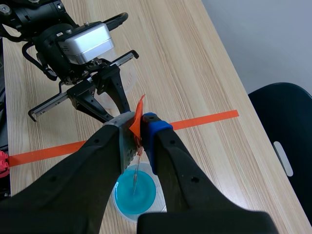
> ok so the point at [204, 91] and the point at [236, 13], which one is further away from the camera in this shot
The point at [236, 13] sits farther back.
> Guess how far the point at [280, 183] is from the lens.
Close to 49.6 cm.
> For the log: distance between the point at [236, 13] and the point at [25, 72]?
They're about 84.7 cm apart.
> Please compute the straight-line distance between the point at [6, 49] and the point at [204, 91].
It's about 49.1 cm.
